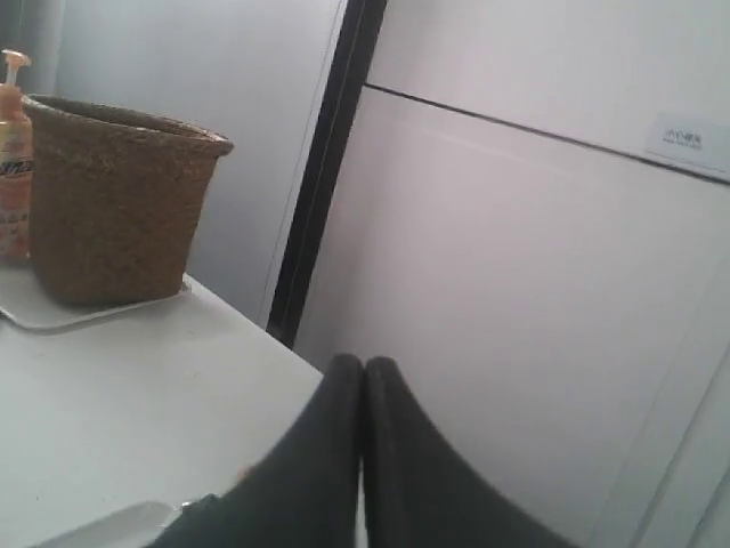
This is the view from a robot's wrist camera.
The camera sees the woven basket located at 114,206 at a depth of 64.4 centimetres.
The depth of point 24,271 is 75.2 centimetres.
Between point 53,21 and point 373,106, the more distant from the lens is point 53,21.
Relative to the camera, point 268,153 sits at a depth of 110.5 centimetres.
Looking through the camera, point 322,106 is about 107.5 centimetres away.
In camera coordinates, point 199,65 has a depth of 121.4 centimetres.
